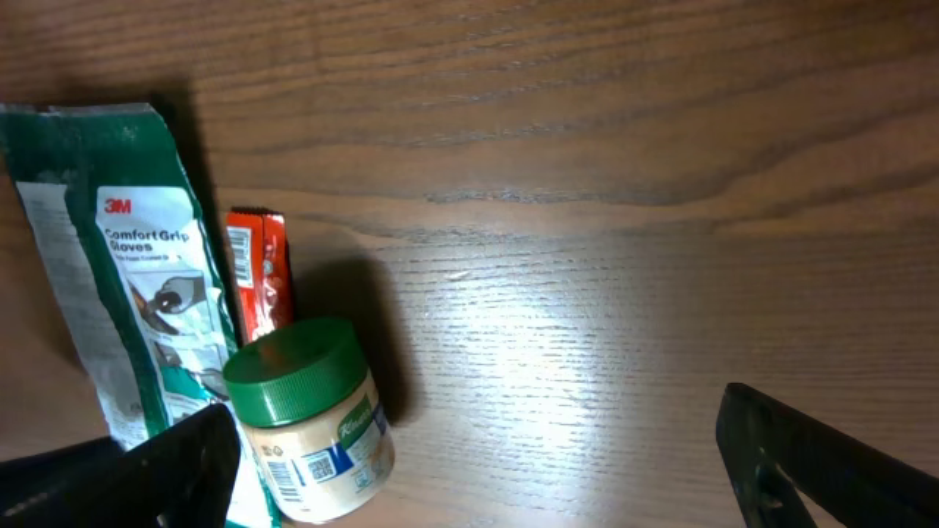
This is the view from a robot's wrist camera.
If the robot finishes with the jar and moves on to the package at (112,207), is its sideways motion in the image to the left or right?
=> Left
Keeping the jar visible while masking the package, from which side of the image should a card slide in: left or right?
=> Left
